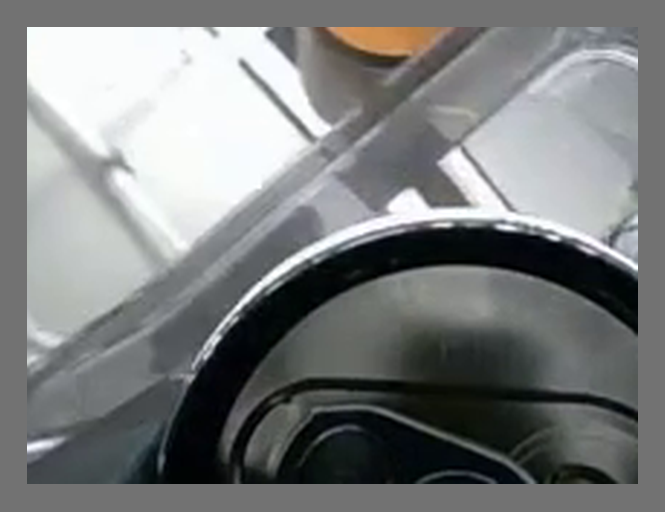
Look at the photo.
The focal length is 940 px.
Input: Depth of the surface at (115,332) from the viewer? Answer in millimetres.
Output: 320
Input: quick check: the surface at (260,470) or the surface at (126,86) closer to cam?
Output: surface at (260,470)
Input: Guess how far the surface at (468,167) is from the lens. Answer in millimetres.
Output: 333
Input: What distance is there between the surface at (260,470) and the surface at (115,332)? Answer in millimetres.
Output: 249
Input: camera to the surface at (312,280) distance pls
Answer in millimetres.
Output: 91
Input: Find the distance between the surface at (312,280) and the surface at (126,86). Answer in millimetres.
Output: 264
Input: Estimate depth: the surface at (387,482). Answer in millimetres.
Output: 86
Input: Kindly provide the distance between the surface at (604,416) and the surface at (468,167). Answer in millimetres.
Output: 252
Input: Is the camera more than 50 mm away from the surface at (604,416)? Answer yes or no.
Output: yes
